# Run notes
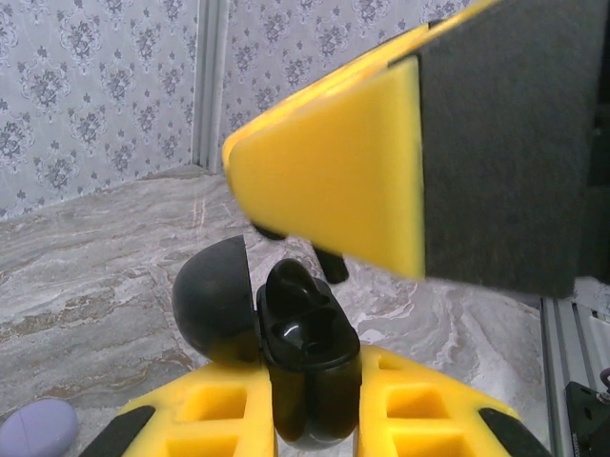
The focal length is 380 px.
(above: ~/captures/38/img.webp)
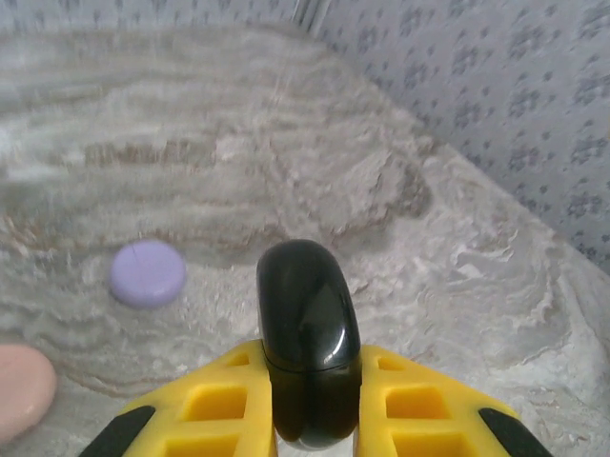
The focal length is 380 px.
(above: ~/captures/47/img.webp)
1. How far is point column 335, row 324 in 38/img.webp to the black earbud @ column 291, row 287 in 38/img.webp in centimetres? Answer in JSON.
{"answer_cm": 1.4}
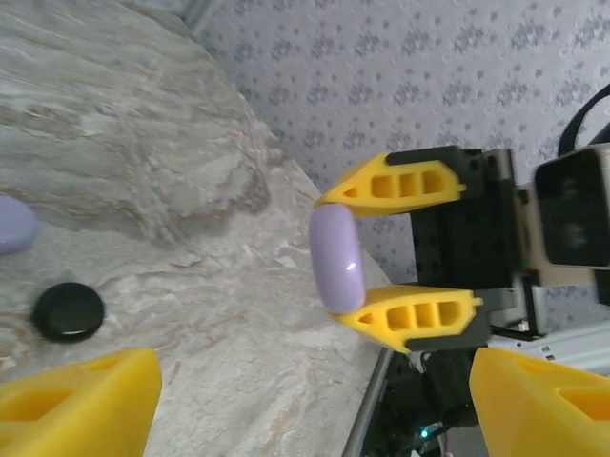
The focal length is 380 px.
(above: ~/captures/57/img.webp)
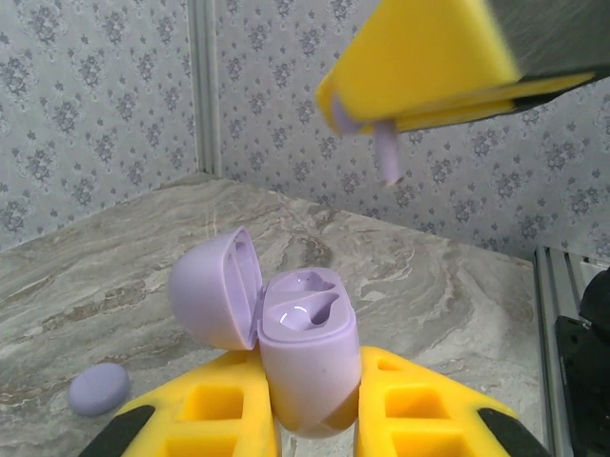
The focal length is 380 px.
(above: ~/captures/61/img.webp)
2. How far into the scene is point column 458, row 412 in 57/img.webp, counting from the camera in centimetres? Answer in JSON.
{"answer_cm": 43.4}
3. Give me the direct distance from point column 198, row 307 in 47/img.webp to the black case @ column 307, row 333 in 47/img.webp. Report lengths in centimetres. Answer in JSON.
{"answer_cm": 21.5}
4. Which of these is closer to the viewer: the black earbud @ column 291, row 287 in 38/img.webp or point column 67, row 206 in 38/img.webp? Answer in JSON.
{"answer": "black earbud @ column 291, row 287 in 38/img.webp"}
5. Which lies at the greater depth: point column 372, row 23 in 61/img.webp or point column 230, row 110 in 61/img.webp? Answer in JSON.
{"answer": "point column 230, row 110 in 61/img.webp"}
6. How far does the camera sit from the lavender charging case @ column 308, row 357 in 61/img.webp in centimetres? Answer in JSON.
{"answer_cm": 6.7}
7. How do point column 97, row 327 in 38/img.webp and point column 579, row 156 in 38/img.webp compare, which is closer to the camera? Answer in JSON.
{"answer": "point column 579, row 156 in 38/img.webp"}
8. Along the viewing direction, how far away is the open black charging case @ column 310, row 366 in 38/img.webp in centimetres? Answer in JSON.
{"answer_cm": 7.0}
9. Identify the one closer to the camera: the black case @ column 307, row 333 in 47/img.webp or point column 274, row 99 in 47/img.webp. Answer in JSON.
{"answer": "black case @ column 307, row 333 in 47/img.webp"}
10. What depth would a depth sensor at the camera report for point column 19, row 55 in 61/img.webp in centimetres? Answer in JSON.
{"answer_cm": 51.7}
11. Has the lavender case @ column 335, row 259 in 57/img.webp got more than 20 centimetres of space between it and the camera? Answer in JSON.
{"answer": false}
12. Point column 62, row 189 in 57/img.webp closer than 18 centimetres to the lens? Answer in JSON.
{"answer": false}
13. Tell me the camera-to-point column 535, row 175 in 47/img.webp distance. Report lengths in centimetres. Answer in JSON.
{"answer_cm": 60.4}
